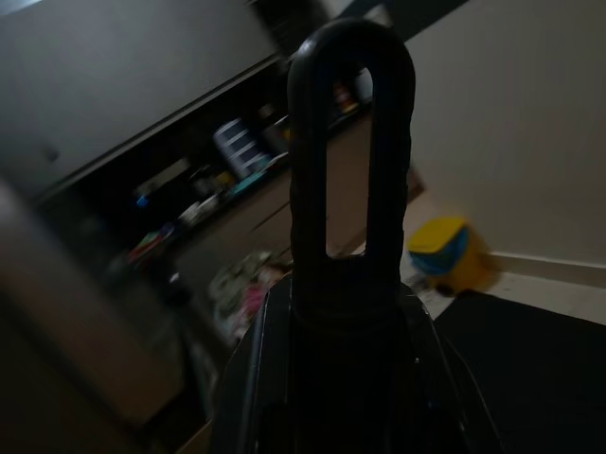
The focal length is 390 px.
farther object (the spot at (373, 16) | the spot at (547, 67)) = the spot at (373, 16)
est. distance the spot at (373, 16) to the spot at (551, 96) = 55.5 cm
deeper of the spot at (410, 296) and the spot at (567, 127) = the spot at (567, 127)
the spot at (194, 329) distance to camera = 97.3 cm
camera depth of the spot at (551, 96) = 90.3 cm
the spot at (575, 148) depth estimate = 92.7 cm
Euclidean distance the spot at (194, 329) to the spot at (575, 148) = 103.6 cm
